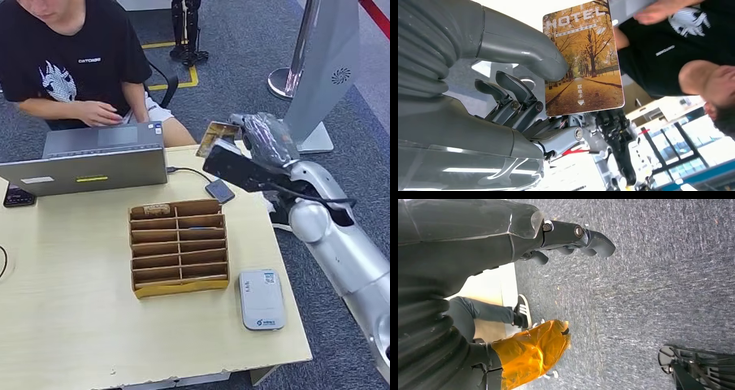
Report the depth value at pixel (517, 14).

41.4 cm

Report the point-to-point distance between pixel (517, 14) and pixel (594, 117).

163.6 cm

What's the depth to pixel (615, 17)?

54.5 cm

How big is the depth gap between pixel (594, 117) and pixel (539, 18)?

148.1 cm

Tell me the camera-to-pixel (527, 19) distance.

43.6 cm

